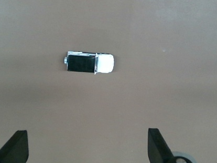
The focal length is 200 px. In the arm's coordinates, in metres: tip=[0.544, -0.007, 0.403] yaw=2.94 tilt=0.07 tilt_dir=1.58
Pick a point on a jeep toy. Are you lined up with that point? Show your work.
Jeep toy: at (88, 63)
Spot straight below the gripper: (96, 58)
Gap right in the picture ≈ -0.019 m
Gap up in the picture ≈ -0.011 m
Picture right, in the arm's axes = (cos(yaw), sin(yaw)) = (cos(2.94), sin(2.94)) = (-0.980, 0.200)
Picture up, in the arm's axes = (-sin(yaw), cos(yaw)) = (-0.200, -0.980)
Move = gap right × picture right + gap up × picture up = -0.019 × (-0.980, 0.200) + (-0.011) × (-0.200, -0.980) = (0.021, 0.007) m
Target = tip + move = (0.544, -0.007) + (0.021, 0.007) = (0.565, 0.000) m
Distance to move = √(0.021² + 0.007²) = 0.022 m
Lined up (within 0.02 m)? 0.022 ≥ 0.02, so no
